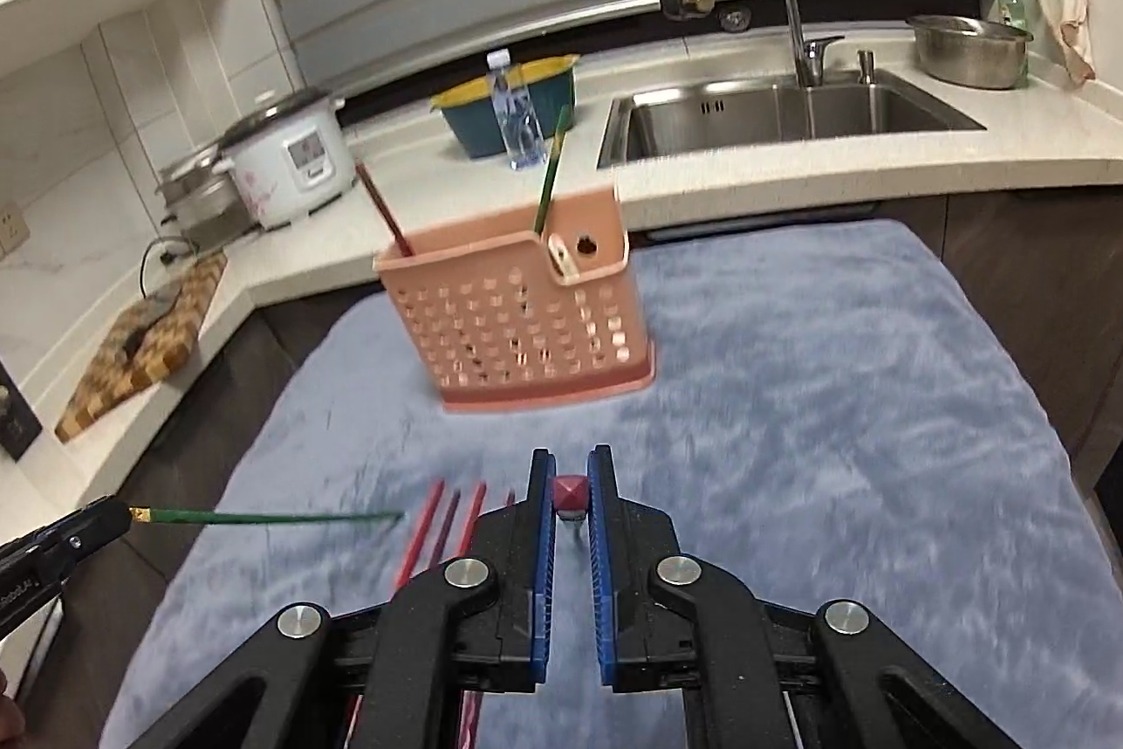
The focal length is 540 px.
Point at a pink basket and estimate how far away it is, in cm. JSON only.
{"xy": [504, 332], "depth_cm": 39.6}
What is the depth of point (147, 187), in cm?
99.6
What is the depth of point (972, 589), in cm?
20.2
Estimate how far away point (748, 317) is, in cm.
44.3
